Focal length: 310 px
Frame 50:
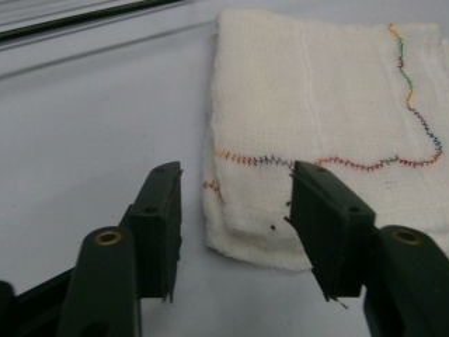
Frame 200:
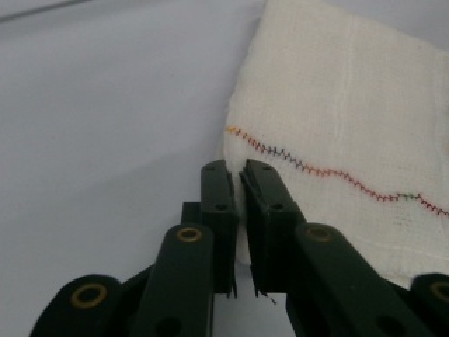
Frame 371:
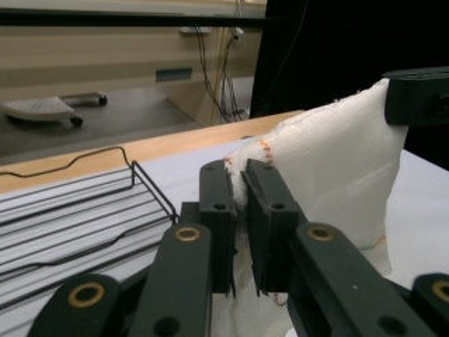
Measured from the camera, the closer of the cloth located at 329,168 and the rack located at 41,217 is the cloth.
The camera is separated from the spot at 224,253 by 8.3 cm.
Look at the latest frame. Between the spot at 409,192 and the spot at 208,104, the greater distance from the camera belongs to the spot at 208,104.
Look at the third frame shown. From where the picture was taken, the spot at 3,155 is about 140.9 cm away.
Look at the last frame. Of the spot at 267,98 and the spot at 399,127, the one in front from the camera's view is the spot at 399,127.
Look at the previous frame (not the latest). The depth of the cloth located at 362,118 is 14.3 cm.
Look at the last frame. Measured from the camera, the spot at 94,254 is 31.1 cm away.
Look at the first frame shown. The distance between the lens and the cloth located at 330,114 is 15.0 cm.
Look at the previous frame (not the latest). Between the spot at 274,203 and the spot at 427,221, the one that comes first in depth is the spot at 274,203.
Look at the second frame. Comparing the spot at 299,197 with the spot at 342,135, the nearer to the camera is the spot at 299,197.
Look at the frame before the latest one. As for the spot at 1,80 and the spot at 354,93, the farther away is the spot at 354,93.
